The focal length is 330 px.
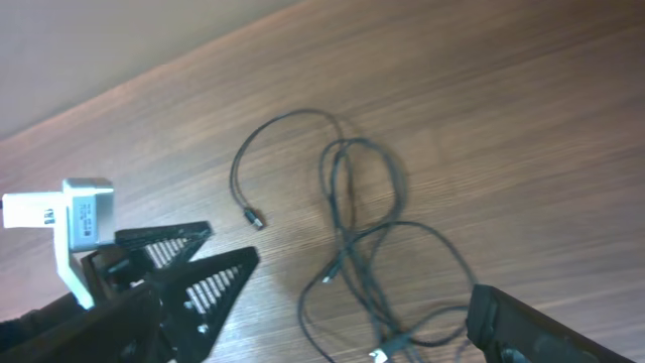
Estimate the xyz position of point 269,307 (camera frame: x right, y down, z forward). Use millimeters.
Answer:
(-60, 152, 392)

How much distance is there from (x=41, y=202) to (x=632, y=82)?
0.546 metres

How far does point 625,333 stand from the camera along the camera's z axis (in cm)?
29.4

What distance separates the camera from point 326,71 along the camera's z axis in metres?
0.468

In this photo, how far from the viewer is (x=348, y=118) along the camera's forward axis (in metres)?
0.436

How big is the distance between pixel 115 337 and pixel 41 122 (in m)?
0.739

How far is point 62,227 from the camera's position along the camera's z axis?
0.640ft

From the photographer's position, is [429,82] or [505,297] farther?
[429,82]

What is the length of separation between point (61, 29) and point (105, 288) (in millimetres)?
472

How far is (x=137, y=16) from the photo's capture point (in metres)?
0.494

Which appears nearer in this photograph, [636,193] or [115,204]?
[636,193]

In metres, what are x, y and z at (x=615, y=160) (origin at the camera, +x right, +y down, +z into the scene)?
(0.306, -0.021, 0.334)

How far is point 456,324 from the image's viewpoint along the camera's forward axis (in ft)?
1.092

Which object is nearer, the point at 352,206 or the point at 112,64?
the point at 352,206

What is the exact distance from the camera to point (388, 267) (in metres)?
0.367

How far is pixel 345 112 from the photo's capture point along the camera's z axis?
17.32 inches

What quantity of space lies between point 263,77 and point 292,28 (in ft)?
0.301
